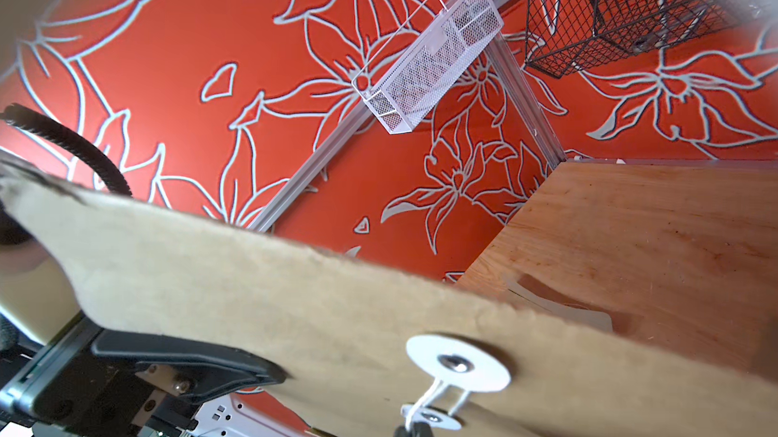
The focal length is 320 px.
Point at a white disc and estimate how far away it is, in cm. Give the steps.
Position in the image: (456, 361)
Edge pixels: (407, 342), (508, 383)
Size in pixels = √((508 − 407)² + (383 − 342)²) = 109 px
True size ≈ 2.5 cm
Distance from the camera = focal length × true size / size in pixels = 320 × 2.5 / 109 = 7.3 cm
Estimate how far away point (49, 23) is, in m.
0.49
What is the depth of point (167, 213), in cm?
6.5
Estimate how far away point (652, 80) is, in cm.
53.1
